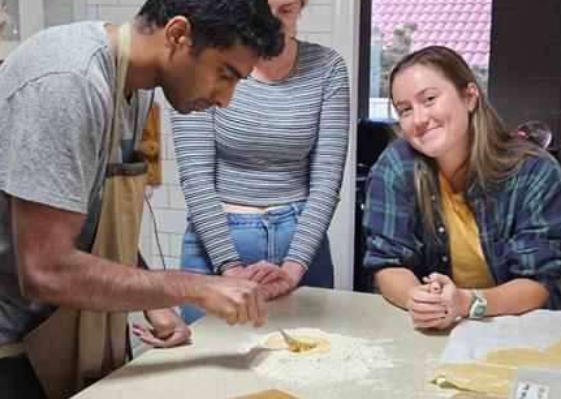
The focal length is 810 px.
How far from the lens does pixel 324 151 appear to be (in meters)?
2.07

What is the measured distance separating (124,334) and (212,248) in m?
0.52

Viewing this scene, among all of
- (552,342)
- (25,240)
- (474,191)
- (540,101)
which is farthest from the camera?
(540,101)

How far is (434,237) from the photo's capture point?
178 centimetres

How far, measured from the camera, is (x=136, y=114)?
1.41 metres

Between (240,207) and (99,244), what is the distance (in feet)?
2.49

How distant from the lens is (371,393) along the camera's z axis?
4.15 feet

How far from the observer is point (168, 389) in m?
1.29

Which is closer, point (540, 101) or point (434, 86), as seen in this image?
point (434, 86)

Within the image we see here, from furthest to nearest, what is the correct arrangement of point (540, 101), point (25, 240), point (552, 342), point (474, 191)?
point (540, 101) → point (474, 191) → point (552, 342) → point (25, 240)

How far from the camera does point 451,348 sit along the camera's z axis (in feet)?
4.69

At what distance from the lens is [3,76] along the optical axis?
1257 millimetres

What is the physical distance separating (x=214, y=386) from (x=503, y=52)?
6.04 metres

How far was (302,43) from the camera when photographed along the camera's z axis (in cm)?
214

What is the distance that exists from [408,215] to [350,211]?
4.21 feet

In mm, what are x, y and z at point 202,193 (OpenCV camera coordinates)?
(-191, -14, 1973)

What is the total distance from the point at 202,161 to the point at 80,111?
820 mm

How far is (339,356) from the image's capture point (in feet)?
4.65

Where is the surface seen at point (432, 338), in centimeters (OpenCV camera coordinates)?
(29, 26, 152)

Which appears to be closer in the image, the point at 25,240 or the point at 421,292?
the point at 25,240

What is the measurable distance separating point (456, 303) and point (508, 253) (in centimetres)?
23

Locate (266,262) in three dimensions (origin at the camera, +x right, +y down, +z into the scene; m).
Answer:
(-0.03, 0.15, 1.86)
